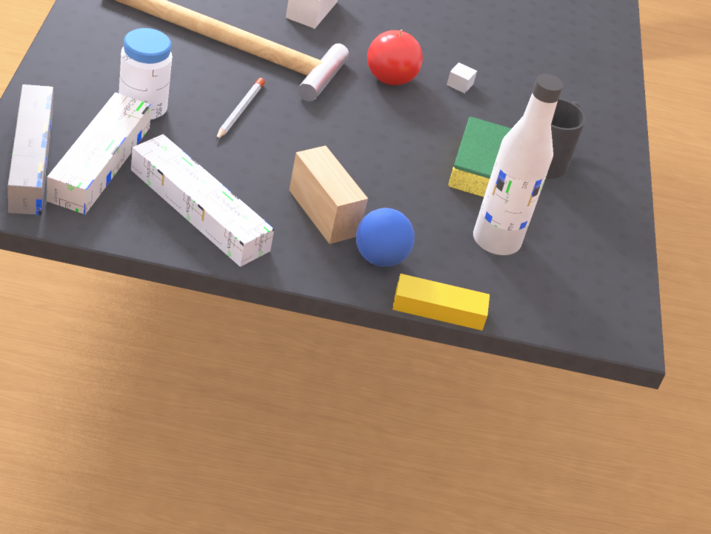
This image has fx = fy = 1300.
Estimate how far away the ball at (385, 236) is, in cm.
145.7
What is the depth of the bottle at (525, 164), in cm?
145.0
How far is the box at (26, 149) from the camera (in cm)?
144.9
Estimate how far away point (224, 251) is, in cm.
145.9
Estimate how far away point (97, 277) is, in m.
2.27
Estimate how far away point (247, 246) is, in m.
1.43
